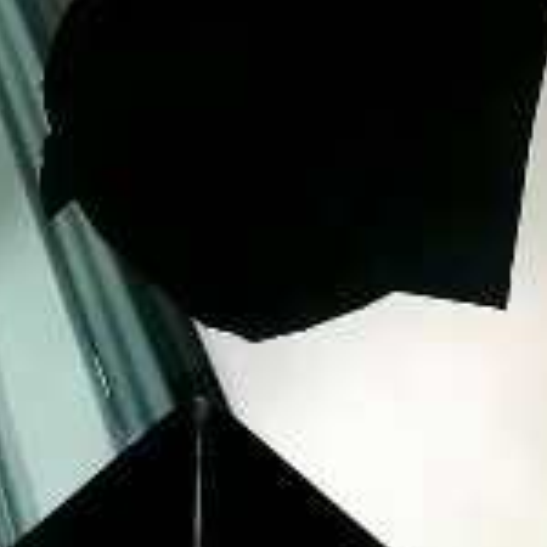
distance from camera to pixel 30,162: 60 cm
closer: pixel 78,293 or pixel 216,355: Pixel 216,355
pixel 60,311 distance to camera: 55 cm
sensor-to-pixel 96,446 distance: 50 cm
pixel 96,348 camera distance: 52 cm
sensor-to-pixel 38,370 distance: 54 cm
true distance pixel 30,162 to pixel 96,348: 16 cm
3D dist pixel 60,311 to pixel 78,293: 2 cm
